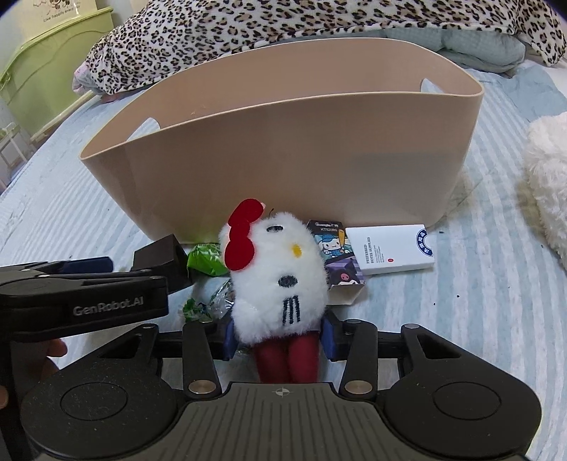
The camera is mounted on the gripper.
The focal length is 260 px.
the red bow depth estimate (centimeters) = 11.9
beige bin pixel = column 283, row 152
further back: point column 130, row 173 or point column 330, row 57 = point column 330, row 57
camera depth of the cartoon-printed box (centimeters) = 16.2
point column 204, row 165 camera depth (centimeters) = 14.3
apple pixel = Can't see any apple
